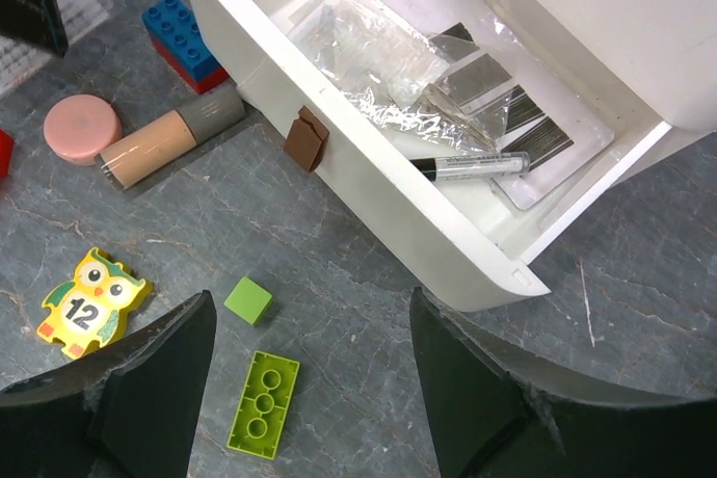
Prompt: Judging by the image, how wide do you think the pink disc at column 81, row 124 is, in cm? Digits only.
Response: 5.4

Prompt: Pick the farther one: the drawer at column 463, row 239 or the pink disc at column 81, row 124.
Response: pink disc

